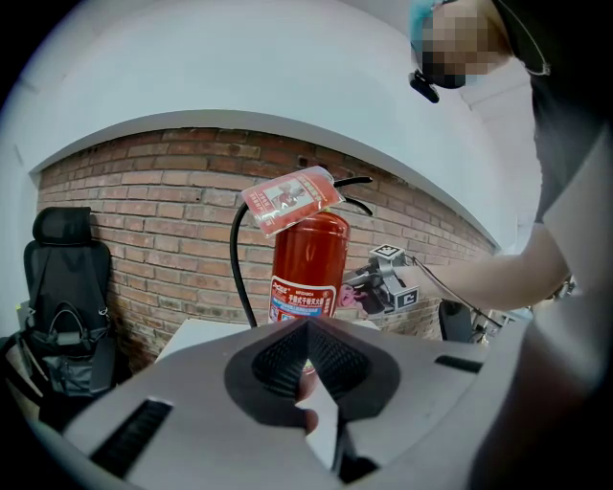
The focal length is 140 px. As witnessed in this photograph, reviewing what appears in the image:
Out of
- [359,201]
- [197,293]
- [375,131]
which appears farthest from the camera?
[359,201]

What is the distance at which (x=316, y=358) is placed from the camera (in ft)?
0.30

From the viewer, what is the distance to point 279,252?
221mm

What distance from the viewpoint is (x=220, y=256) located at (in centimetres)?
45.4

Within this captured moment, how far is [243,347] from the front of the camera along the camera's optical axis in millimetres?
63

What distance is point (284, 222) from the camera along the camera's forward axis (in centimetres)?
18.5

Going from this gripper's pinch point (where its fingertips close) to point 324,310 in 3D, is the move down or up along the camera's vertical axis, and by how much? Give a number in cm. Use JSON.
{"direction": "down", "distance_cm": 4.7}

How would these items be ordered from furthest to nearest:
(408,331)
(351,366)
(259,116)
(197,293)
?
1. (408,331)
2. (197,293)
3. (259,116)
4. (351,366)

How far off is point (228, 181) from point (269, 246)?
26.7 cm

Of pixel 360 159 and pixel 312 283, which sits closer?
pixel 312 283

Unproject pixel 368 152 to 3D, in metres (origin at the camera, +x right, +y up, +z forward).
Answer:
(0.215, 0.323, 0.423)

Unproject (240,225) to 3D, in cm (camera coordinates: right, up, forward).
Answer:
(-21.7, 7.1, 46.0)

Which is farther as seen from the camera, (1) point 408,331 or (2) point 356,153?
(1) point 408,331

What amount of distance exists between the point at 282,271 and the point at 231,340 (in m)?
0.15

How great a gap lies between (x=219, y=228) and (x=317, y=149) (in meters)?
0.46

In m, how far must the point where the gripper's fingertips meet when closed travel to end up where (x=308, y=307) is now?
0.10

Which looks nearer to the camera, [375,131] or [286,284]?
[286,284]

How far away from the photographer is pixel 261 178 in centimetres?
45.6

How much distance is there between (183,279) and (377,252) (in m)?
0.64

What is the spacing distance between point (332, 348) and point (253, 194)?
209 millimetres

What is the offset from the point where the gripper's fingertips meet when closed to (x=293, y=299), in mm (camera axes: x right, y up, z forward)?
(-26, -25, 97)

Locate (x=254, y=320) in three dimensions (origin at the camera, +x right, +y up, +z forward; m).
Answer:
(-0.099, -0.143, 0.255)

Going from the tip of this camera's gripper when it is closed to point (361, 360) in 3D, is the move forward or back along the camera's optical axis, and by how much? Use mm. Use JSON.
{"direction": "back", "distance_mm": 52}

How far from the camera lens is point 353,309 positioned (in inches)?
24.15

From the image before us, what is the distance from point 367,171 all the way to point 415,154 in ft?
0.69

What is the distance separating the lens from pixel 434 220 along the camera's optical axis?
2.297ft

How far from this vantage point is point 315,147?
48.4 centimetres
